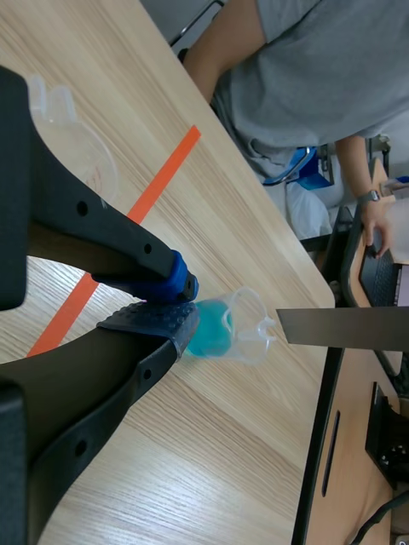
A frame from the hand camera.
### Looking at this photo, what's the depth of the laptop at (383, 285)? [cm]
106.8 cm.

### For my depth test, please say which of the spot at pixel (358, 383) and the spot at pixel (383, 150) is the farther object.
The spot at pixel (383, 150).

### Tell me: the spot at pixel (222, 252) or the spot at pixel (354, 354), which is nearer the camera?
The spot at pixel (222, 252).

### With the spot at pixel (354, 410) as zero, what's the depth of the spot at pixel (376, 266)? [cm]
24.3 cm.

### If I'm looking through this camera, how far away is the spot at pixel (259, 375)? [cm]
55.1 cm.

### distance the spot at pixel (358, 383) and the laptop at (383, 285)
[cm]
38.3 cm.

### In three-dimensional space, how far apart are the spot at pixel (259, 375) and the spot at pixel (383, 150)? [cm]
208.8 cm.

